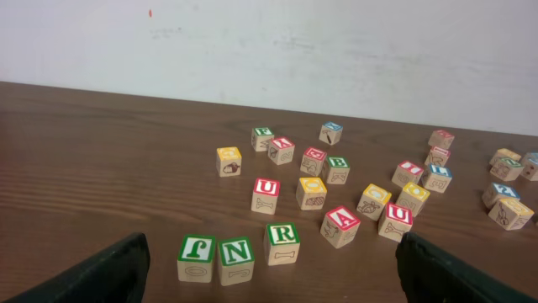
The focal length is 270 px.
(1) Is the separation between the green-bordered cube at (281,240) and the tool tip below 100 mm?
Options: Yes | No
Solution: No
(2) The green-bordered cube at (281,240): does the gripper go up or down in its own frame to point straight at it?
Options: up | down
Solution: down
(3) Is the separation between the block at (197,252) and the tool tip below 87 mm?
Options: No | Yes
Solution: No
